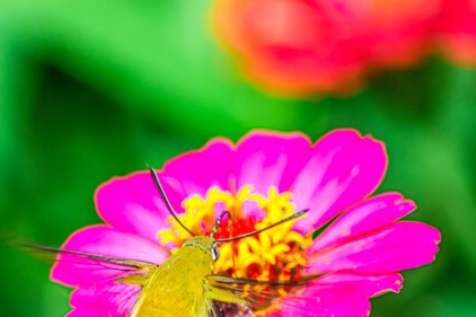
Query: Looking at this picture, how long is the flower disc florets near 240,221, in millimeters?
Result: Around 21 mm, longest side.
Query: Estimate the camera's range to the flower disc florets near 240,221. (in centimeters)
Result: 22.2 cm, roughly.
